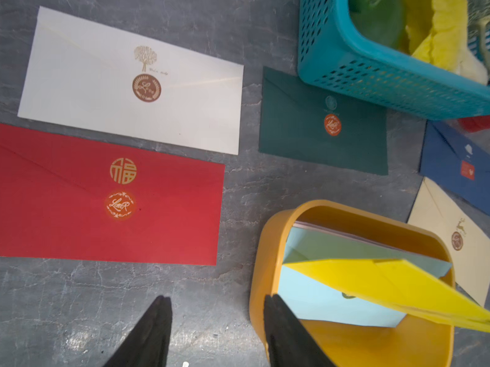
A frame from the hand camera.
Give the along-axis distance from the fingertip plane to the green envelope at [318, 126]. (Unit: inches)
9.0

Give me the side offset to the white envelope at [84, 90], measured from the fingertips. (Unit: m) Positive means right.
-0.134

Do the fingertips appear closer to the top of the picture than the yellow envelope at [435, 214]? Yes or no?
No

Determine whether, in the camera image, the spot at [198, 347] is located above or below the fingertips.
Below

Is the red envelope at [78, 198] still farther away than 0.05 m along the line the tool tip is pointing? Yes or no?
Yes

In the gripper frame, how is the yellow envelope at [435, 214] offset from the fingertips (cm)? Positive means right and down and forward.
[36.3, 10.6, 22.3]

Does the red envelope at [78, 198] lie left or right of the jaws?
left

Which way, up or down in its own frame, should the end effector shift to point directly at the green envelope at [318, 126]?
up

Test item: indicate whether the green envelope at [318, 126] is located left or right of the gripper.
right

